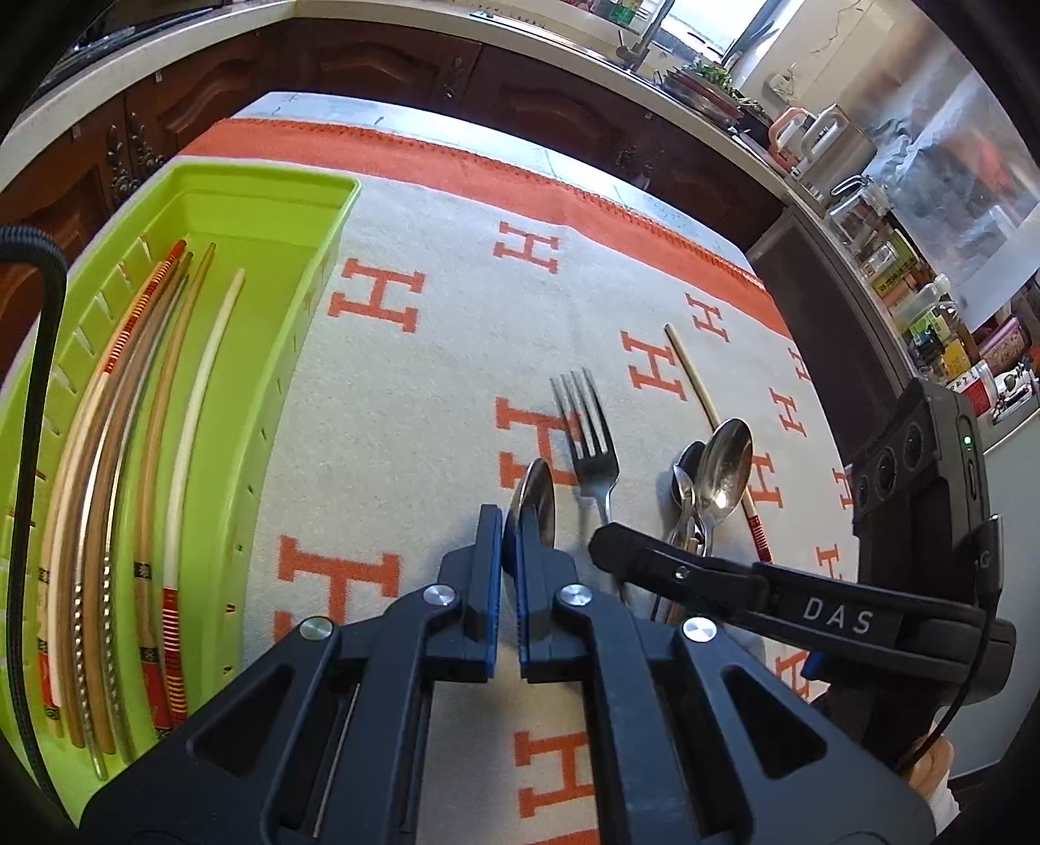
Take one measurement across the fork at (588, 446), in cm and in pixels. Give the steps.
Actual span ≈ 2.2 cm
Edges: (570, 452), (612, 440)
Apparent span = √((612 − 570)² + (452 − 440)²) = 44 px
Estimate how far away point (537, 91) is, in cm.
54.8
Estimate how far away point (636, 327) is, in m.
0.265
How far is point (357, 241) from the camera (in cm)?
20.8
